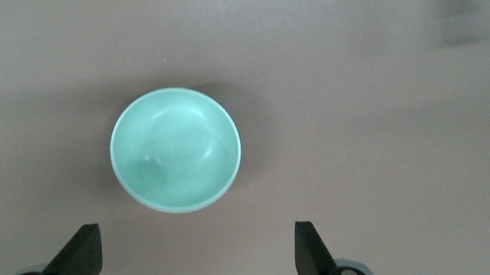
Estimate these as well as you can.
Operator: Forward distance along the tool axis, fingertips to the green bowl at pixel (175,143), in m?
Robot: 0.213 m more.
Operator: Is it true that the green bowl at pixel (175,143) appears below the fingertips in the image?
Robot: No.
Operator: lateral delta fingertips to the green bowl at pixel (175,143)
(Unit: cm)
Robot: It comes to 3.7 cm to the left.
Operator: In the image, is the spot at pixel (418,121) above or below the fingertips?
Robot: In the image, the spot at pixel (418,121) is above the fingertips.
